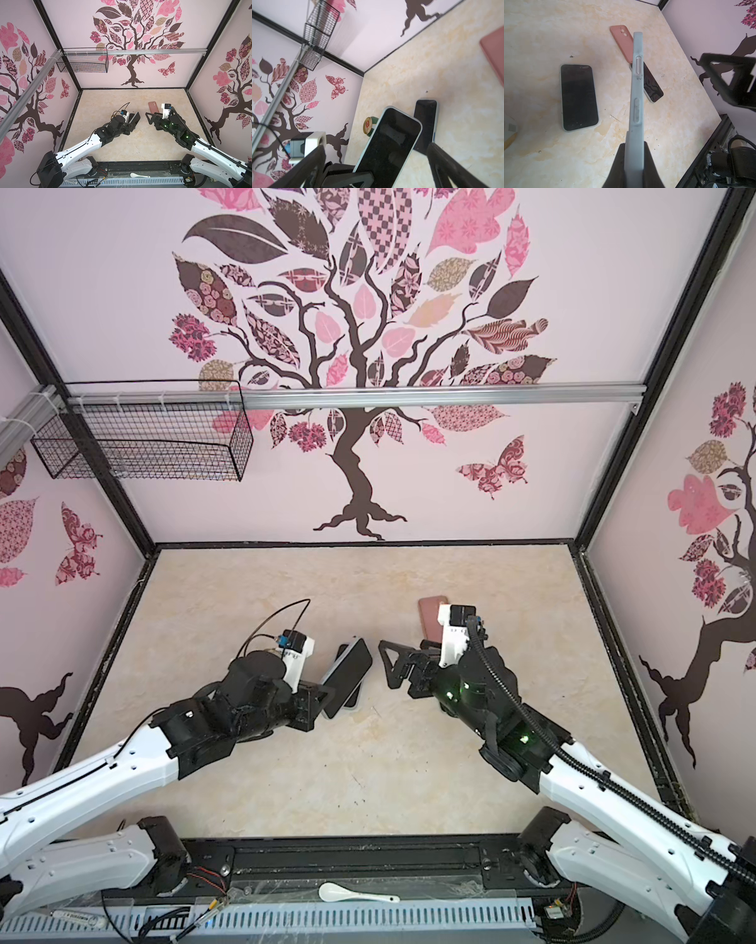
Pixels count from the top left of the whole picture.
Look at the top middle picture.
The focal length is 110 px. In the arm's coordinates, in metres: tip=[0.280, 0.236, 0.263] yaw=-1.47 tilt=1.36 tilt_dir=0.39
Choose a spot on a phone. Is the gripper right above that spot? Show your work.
Phone: at (391, 142)
Spot straight below the gripper: (477, 172)
Gap right in the picture ≈ -0.054 m
Gap up in the picture ≈ 0.034 m
Picture right, in the arm's axes = (cos(yaw), sin(yaw)) = (cos(-1.47), sin(-1.47)) = (0.101, -0.995)
Picture up, in the arm's axes = (-sin(yaw), cos(yaw)) = (0.995, 0.101)
Move = gap right × picture right + gap up × picture up = -0.054 × (0.101, -0.995) + 0.034 × (0.995, 0.101) = (0.028, 0.057) m
Target = tip + move = (0.280, 0.236) + (0.028, 0.057) = (0.308, 0.293) m
Length of the move = √(0.028² + 0.057²) = 0.064 m
Lined up (within 0.02 m)? 0.064 ≥ 0.02, so no
